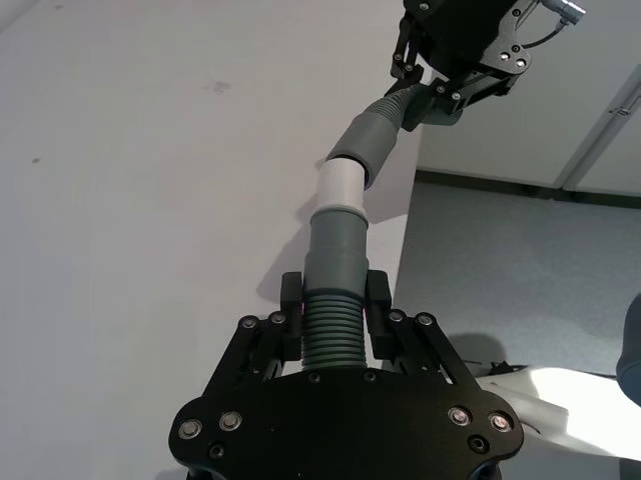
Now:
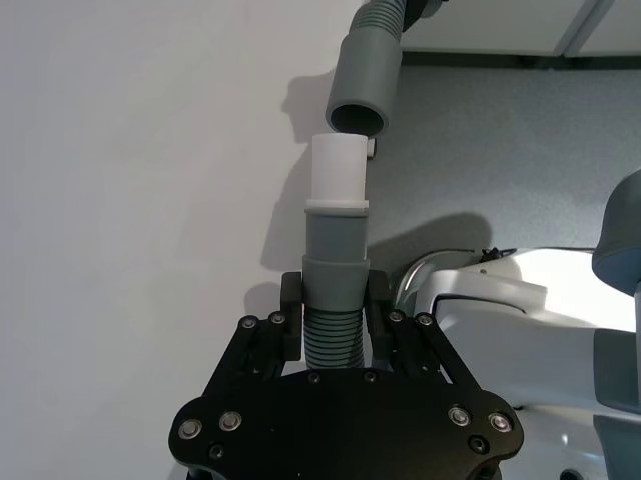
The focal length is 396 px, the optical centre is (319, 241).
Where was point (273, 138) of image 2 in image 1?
hidden
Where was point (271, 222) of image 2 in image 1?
hidden
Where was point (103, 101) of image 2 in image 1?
[169, 172]
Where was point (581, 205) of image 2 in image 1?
[588, 329]
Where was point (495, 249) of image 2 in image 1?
[504, 363]
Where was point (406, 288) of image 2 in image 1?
hidden
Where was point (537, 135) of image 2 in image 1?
[541, 257]
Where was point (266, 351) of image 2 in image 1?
on the gripper
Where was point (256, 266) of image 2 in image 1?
hidden
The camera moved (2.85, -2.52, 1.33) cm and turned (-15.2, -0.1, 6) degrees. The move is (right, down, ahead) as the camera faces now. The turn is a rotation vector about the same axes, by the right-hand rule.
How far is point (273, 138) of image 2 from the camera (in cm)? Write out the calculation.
In image 1: hidden, so can't triangulate
Depth by eye: about 28.1 cm
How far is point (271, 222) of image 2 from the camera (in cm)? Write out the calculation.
In image 1: hidden, so can't triangulate
Depth by eye: about 26.5 cm
